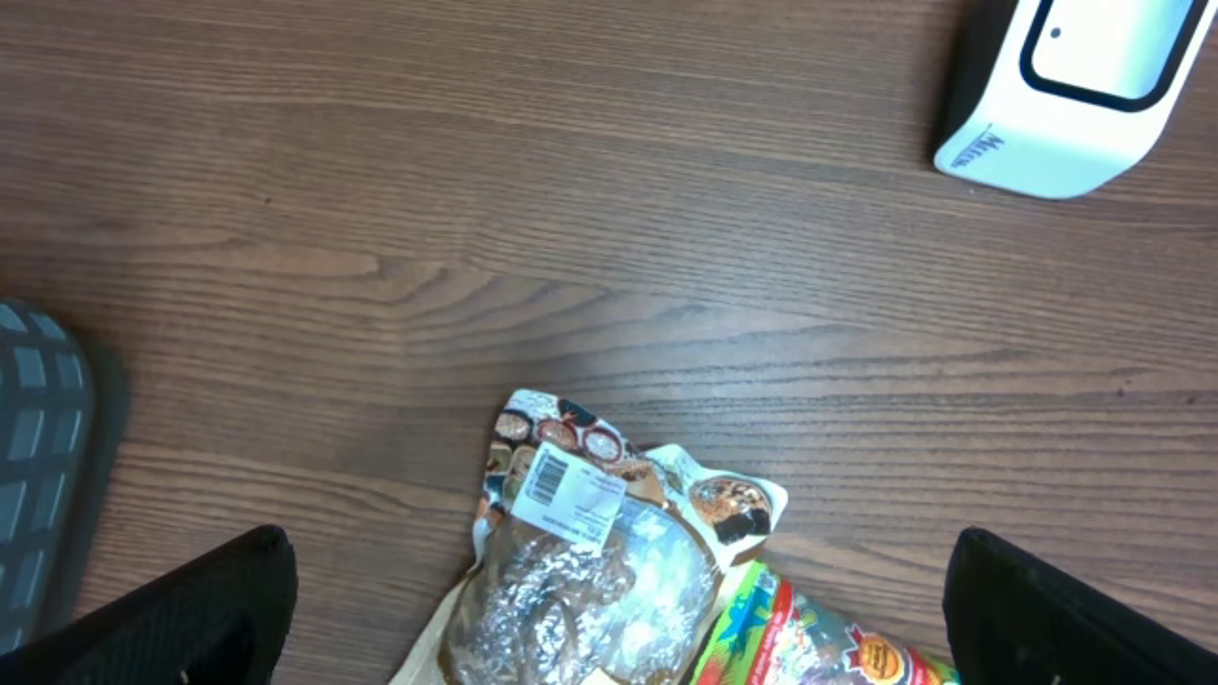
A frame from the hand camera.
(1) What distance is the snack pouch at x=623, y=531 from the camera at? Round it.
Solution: 30 centimetres
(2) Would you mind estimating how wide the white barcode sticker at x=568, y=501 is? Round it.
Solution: 5 centimetres
